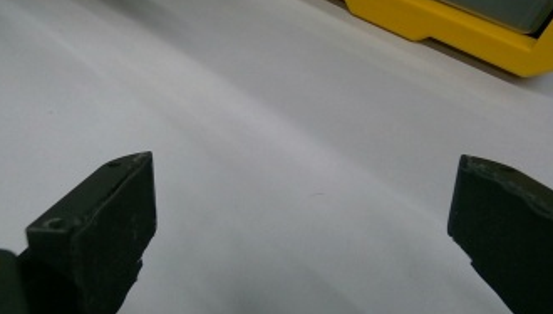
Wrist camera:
Prompt: Is pixel (165, 99) or is the organizer @ (429, 12) the farther one from the camera?
Response: organizer @ (429, 12)

Prompt: So how far away from us is pixel (200, 170) in this picture (inches)? Roughly is fine. Number only.
Response: 6

Prompt: Which of pixel (227, 267) and pixel (399, 64) is at the greater distance from the camera?
Response: pixel (399, 64)

Prompt: Find the real distance, not the image one, between pixel (181, 46) and pixel (165, 99). Report lengths in inches. Roughly is fine. Number only.
Response: 2

Prompt: What distance is pixel (181, 46) from the camera at (inches)? Roughly is fine. Number only.
Response: 9

Prompt: What is the distance between the camera and pixel (342, 0) (inches)? Roughly is fine. Number only.
Response: 11

Prompt: How far into the scene is pixel (245, 47), counting from the camera (inches)? Roughly is fine. Number only.
Response: 9

